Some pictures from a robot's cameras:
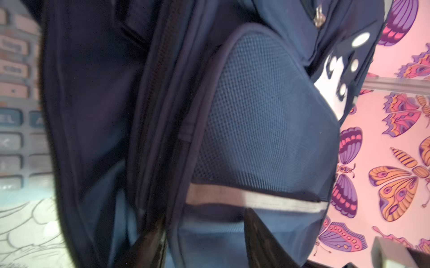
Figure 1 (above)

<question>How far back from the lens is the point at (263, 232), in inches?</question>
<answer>2.8</answer>
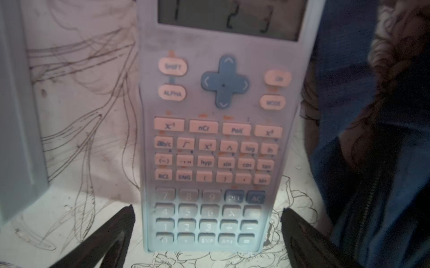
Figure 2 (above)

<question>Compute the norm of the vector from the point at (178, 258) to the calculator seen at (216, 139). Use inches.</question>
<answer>4.3</answer>
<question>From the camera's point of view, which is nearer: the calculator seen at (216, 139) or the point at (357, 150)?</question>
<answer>calculator seen at (216, 139)</answer>
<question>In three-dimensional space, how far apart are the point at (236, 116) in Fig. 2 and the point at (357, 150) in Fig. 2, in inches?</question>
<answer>3.6</answer>
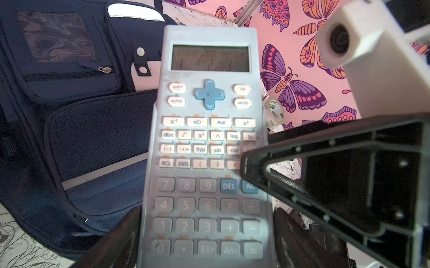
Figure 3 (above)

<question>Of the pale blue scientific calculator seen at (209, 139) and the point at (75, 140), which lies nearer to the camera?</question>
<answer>pale blue scientific calculator seen at (209, 139)</answer>
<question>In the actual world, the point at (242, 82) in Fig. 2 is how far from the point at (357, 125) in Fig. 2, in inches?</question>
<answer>3.3</answer>
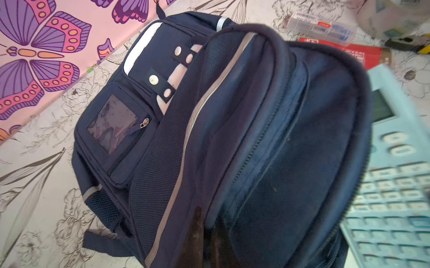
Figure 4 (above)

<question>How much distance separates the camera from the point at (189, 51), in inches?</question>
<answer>10.4</answer>
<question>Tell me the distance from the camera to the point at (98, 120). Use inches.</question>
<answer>10.9</answer>
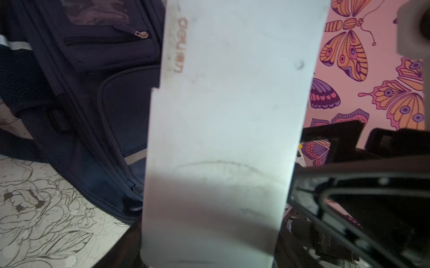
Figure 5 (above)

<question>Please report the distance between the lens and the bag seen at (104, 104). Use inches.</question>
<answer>6.8</answer>
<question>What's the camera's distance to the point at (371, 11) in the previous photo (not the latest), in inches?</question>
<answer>11.7</answer>
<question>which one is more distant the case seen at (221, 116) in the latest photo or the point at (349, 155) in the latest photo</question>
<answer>point at (349, 155) in the latest photo</answer>
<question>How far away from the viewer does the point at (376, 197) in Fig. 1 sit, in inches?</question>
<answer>21.1</answer>
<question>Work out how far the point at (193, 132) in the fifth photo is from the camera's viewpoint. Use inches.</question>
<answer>2.5</answer>
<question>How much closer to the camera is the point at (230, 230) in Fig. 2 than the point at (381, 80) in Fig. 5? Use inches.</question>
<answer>14.9</answer>
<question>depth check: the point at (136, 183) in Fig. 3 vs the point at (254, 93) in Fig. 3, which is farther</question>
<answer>point at (136, 183) in Fig. 3</answer>
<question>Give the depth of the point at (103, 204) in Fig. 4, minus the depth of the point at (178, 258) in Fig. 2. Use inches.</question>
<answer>5.0</answer>
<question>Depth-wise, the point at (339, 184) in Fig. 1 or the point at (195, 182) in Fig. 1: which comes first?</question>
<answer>point at (195, 182) in Fig. 1</answer>
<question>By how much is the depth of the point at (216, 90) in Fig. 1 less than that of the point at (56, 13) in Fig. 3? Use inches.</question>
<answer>6.7</answer>
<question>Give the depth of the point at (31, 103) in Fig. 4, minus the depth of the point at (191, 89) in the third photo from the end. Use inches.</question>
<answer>10.7</answer>
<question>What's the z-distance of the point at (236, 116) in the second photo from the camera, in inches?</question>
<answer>2.8</answer>
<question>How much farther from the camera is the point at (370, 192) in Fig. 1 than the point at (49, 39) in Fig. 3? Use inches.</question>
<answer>12.7</answer>
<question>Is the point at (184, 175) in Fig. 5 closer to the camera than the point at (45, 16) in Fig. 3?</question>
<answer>Yes.</answer>
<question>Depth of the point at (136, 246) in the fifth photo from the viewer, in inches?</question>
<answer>2.8</answer>
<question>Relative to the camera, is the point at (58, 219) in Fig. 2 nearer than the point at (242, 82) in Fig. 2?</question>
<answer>No.</answer>
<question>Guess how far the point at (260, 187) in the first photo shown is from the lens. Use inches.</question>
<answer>4.0</answer>
